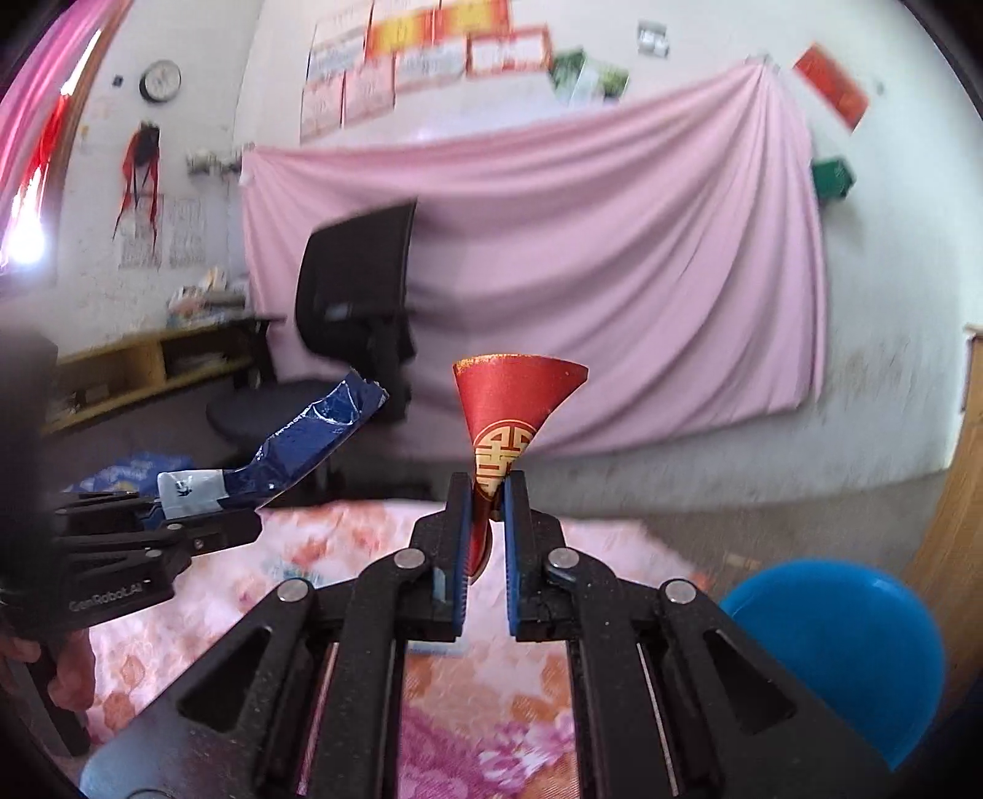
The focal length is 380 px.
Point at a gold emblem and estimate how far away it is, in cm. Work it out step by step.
Pixel: (503, 439)
Endpoints: (476, 479), (516, 420)
Size in pixels = √((516 - 476)² + (479 - 420)²) = 71 px
Actual size ≈ 2.2 cm
Depth = focal length × actual size / size in pixels = 380 × 2.2 / 71 = 11.8 cm
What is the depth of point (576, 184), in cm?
87.9
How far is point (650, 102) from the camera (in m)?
0.77
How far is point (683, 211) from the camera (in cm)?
83.6
